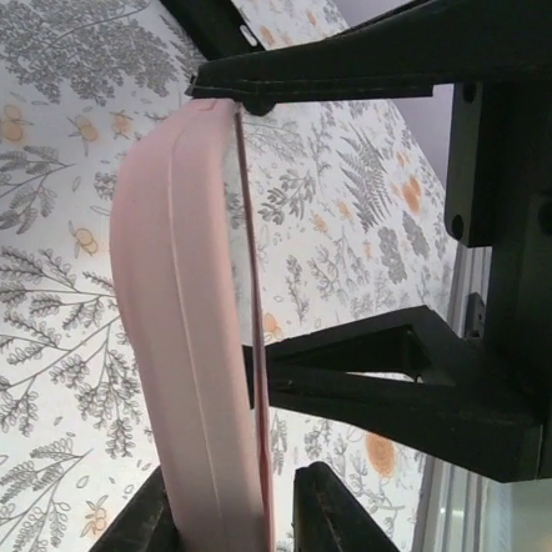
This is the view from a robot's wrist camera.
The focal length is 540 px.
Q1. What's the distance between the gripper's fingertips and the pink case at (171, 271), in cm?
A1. Approximately 5.1 cm.

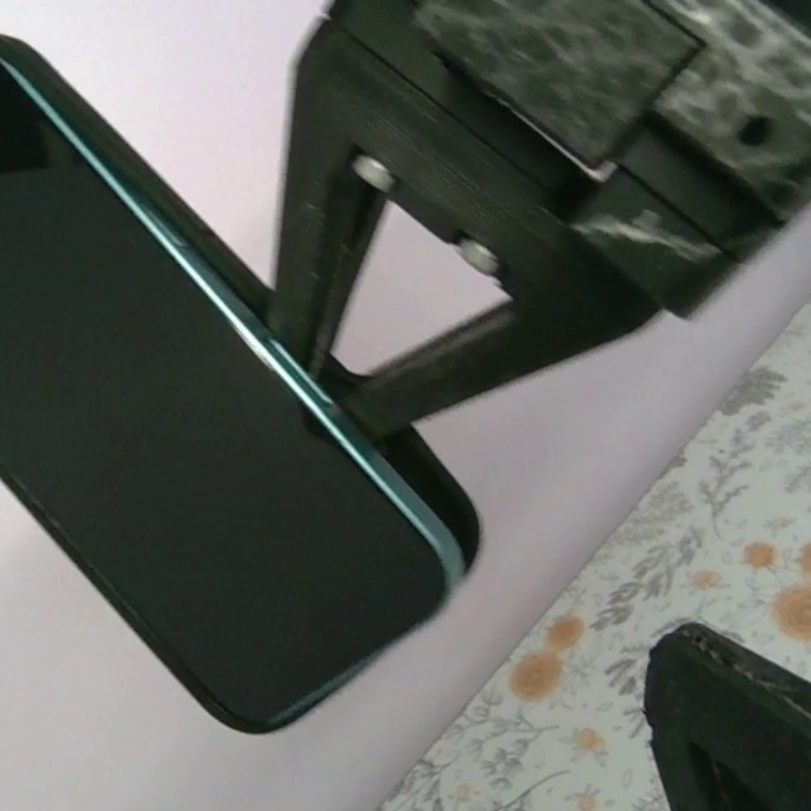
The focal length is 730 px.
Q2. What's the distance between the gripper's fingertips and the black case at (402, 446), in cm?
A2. Approximately 5.5 cm.

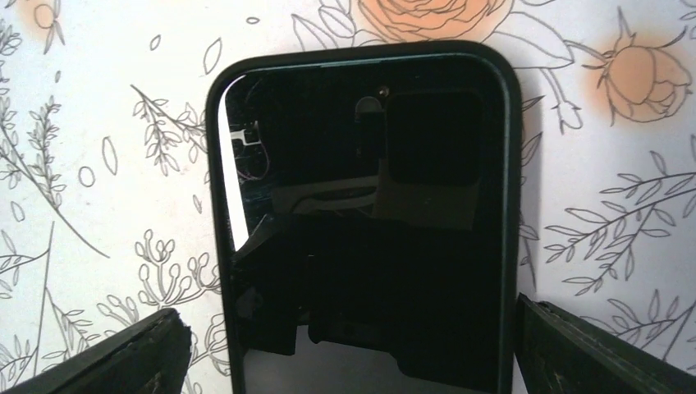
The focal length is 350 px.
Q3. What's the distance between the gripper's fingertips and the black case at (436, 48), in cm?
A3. Approximately 7.3 cm.

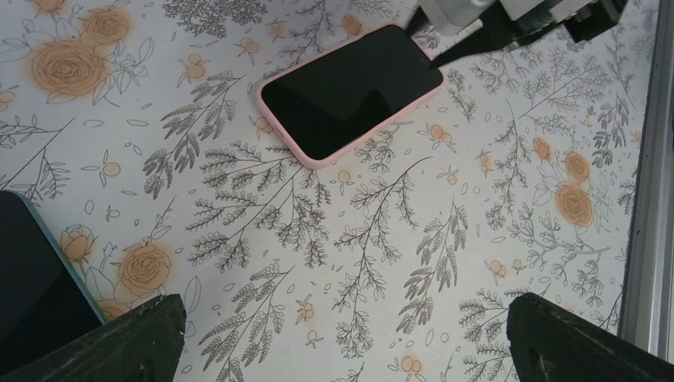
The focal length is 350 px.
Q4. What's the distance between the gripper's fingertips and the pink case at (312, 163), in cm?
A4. Approximately 15.4 cm.

